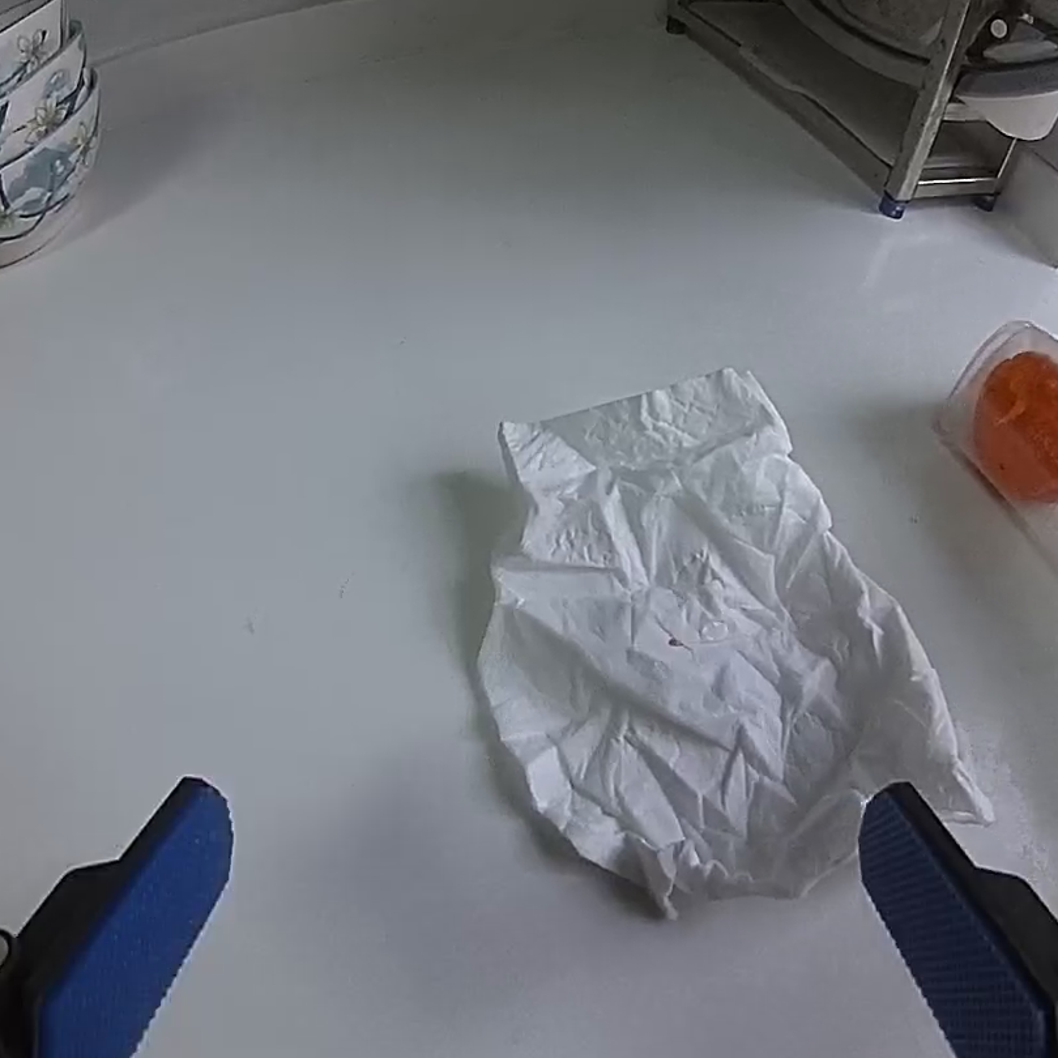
> I'm about to grab the crumpled white paper towel. How wide is it?
10.3 centimeters
> Tell me how far it is between the metal rack at (931, 116) and the crumpled white paper towel at (705, 657).
26.0 centimeters
> Which is the far one, the metal rack or the white counter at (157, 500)?
the metal rack
> Need depth of the crumpled white paper towel from the camera.
19.4 centimeters
